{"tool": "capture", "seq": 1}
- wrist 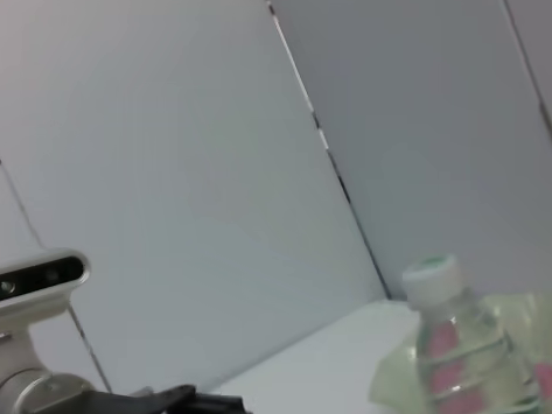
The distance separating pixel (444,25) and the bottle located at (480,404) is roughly 0.431 m.
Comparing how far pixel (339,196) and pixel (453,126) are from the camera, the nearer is pixel (453,126).
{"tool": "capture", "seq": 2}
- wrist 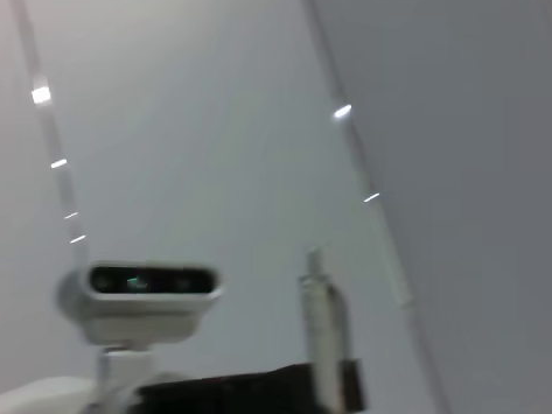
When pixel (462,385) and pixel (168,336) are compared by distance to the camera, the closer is pixel (168,336).
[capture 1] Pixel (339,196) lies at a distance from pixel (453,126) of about 0.284 m.
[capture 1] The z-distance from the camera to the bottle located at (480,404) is 0.370 m.
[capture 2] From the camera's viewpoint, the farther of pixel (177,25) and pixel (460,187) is pixel (177,25).
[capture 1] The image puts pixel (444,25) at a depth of 0.694 m.
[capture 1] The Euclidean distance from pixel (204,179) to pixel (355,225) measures 0.230 m.
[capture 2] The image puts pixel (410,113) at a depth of 0.880 m.
